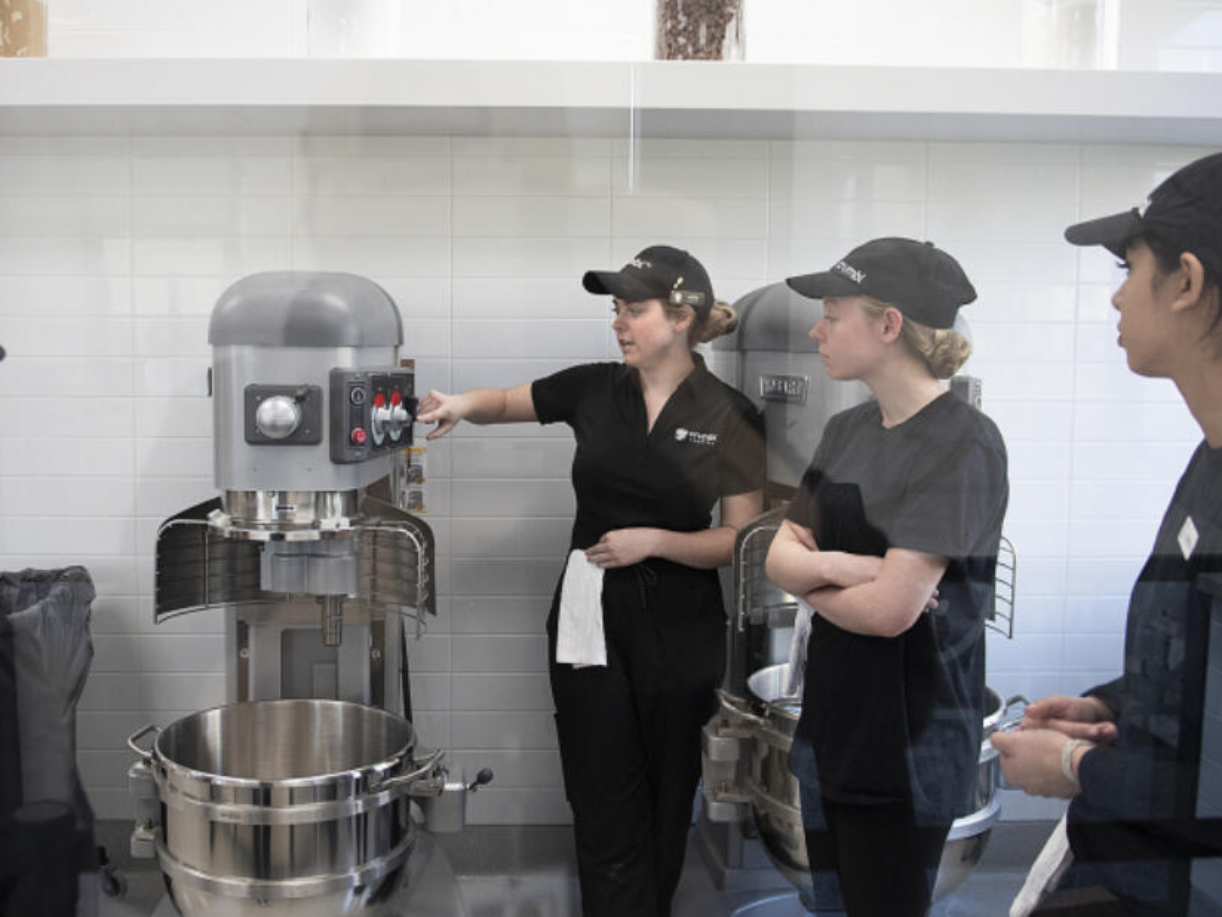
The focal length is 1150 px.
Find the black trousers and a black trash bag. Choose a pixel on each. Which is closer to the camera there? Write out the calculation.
Black trousers: at (636, 750), depth: about 248.4 cm
Black trash bag: at (45, 669), depth: about 217.3 cm
Comparison: 217.3 < 248.4
Closer to the camera: black trash bag
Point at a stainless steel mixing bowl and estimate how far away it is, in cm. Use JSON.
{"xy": [283, 819], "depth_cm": 227.4}
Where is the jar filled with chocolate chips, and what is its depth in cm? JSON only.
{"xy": [699, 0], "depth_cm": 229.7}
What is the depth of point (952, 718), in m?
2.343
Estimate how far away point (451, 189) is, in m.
2.276
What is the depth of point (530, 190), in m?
2.285
